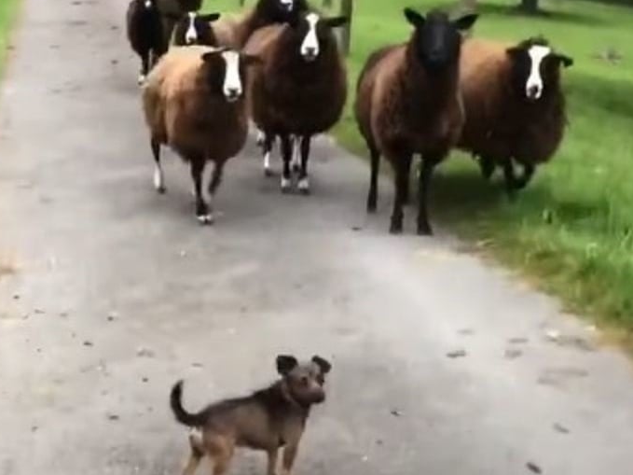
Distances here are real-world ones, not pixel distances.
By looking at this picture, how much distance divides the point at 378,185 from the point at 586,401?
5677mm

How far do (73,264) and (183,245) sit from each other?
41.2 inches

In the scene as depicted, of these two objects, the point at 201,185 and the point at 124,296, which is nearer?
the point at 124,296

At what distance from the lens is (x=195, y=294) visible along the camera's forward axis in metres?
9.65

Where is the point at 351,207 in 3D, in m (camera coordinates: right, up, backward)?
(0.28, 0.24, -12.61)

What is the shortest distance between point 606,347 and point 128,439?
2993mm

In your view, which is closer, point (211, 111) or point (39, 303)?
point (39, 303)

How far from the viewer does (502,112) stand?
1259 centimetres

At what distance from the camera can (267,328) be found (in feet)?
29.1

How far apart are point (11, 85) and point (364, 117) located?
7.95 metres

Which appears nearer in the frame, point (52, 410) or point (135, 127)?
point (52, 410)

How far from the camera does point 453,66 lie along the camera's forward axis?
11662mm

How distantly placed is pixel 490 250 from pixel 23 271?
326cm

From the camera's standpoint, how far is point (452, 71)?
11.7 meters

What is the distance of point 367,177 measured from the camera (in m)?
14.0

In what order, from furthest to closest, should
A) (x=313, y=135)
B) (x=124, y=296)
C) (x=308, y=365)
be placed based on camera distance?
(x=313, y=135) > (x=124, y=296) > (x=308, y=365)

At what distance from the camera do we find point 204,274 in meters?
10.2

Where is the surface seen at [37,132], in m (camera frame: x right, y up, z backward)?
(-2.83, 1.06, -16.00)

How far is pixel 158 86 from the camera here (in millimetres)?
12986

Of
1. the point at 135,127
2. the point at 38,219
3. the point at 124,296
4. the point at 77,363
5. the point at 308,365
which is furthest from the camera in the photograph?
the point at 135,127

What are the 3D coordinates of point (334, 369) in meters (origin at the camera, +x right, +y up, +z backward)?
(0.09, -0.67, -8.09)

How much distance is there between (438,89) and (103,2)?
25961mm

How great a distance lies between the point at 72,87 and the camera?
65.3ft
